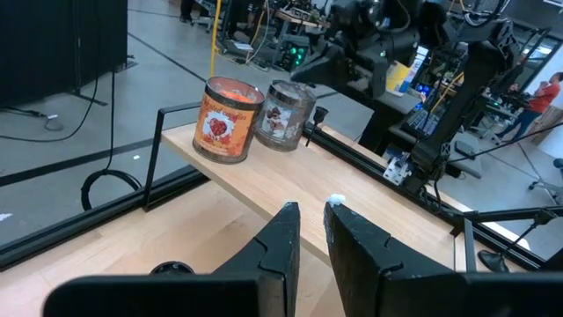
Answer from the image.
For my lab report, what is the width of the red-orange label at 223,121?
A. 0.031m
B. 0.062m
B

